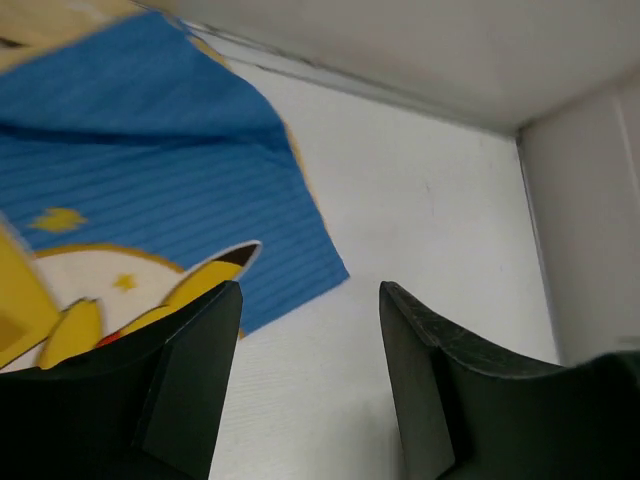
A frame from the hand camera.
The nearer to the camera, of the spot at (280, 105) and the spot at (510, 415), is the spot at (510, 415).
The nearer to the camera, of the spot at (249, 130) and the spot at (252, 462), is the spot at (252, 462).
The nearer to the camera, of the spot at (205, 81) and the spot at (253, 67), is the spot at (205, 81).
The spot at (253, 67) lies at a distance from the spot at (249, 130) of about 8.7 cm.
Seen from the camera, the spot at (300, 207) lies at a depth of 41.7 cm.
